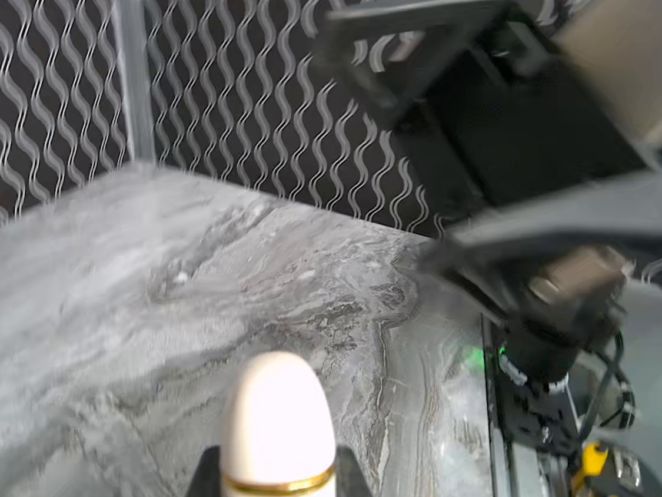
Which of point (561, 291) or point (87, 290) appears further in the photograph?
point (87, 290)

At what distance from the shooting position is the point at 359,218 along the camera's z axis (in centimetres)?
80.8

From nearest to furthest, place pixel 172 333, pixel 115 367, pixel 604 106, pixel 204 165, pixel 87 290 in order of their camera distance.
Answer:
pixel 604 106 < pixel 115 367 < pixel 172 333 < pixel 87 290 < pixel 204 165

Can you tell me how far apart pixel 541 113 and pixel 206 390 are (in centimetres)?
36.3

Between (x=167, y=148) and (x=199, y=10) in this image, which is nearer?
(x=199, y=10)

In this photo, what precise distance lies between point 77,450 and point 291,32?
643 millimetres

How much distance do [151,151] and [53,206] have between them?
0.30 meters

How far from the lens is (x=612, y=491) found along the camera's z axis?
345 mm

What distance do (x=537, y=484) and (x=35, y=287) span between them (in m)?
0.59

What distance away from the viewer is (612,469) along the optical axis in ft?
1.19

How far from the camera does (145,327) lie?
0.45 m

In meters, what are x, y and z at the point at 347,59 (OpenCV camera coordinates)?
(0.005, -0.061, 0.137)

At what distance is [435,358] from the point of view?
0.49 m

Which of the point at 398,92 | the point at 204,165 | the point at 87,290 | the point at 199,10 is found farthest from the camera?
the point at 204,165

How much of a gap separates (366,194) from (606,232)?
0.66 m

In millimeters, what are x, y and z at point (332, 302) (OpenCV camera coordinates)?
(-2, 68, 541)

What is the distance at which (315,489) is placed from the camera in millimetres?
68

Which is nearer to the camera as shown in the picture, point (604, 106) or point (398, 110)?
point (604, 106)

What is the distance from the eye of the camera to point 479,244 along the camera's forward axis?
10.6 centimetres

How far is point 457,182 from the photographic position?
0.580 ft

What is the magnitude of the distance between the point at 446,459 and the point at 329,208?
52.0cm

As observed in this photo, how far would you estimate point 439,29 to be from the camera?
157 mm

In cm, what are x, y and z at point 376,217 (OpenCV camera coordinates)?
(8.3, -5.8, 79.4)
